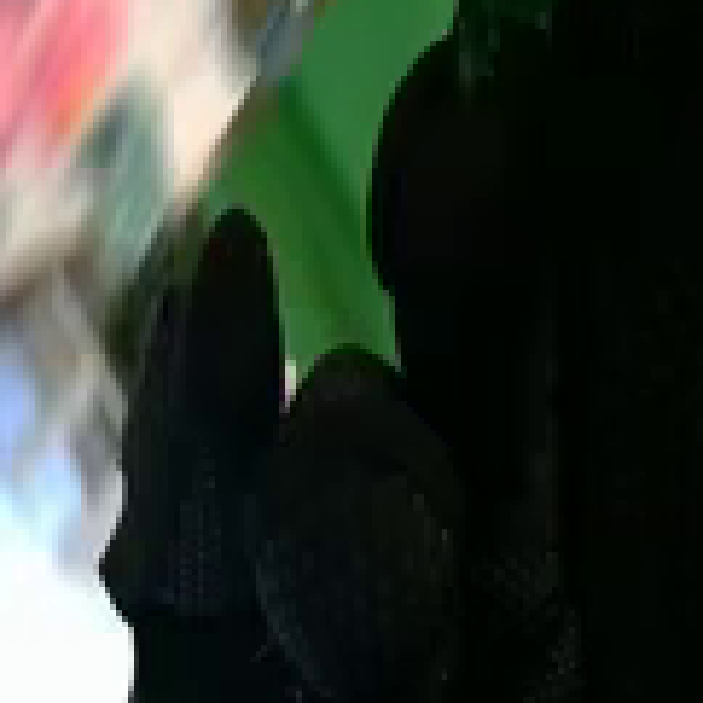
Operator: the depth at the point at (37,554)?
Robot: About 3005 millimeters from the camera.
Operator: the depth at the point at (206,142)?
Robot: About 456 millimeters from the camera.
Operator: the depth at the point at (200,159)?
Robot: About 476 millimeters from the camera.
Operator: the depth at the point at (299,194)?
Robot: About 1487 millimeters from the camera.
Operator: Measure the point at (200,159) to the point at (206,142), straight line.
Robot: My estimate is 22 millimeters.
